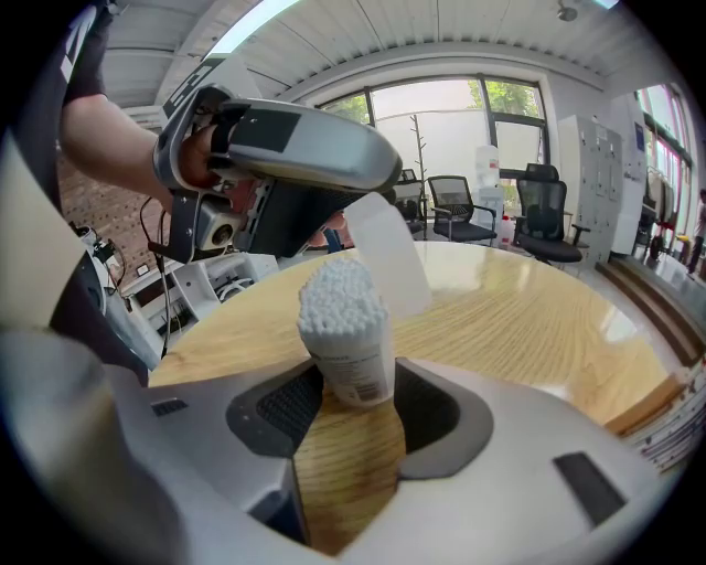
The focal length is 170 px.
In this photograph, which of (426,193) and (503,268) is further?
(426,193)

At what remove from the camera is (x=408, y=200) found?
214.4 cm

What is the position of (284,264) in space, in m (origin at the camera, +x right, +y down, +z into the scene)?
(-1.290, -0.232, 2.784)

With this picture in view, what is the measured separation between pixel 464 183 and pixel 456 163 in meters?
0.755

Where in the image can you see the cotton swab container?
(360, 363)

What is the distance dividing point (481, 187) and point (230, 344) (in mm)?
2342

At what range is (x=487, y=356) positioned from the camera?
11.1cm

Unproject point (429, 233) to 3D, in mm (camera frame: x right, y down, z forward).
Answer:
(1042, -636, 2251)

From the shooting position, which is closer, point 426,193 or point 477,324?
point 477,324

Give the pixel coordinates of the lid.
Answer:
(388,260)

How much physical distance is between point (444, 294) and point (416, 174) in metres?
2.700

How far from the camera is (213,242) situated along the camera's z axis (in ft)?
0.369

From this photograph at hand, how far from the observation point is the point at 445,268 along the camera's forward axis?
24.4cm

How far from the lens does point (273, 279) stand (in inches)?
11.67

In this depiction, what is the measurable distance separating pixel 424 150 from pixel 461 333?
9.341 feet

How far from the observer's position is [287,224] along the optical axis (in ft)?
0.455

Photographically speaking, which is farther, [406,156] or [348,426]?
[406,156]

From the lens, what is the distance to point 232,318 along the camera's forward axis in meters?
0.210

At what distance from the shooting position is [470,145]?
5.693 ft
